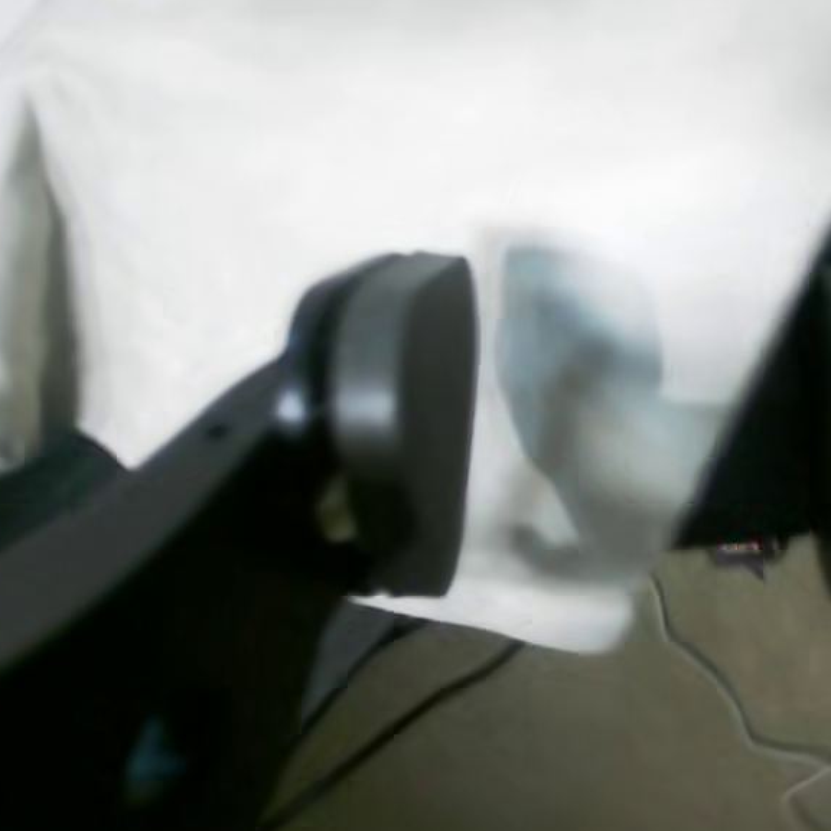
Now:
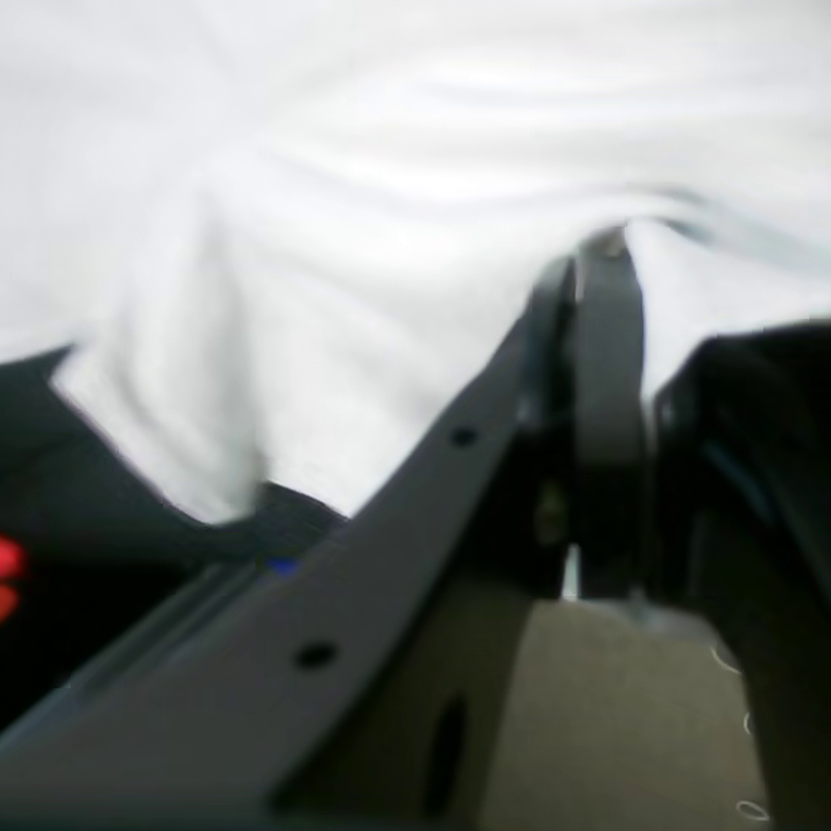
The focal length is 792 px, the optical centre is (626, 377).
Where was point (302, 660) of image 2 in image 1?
on the gripper
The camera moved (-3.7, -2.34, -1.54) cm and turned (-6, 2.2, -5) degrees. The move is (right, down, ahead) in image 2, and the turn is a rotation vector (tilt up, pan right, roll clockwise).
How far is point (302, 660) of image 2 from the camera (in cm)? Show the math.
In image 1: it moves with the camera, so can't triangulate
Depth by eye: about 5.7 cm
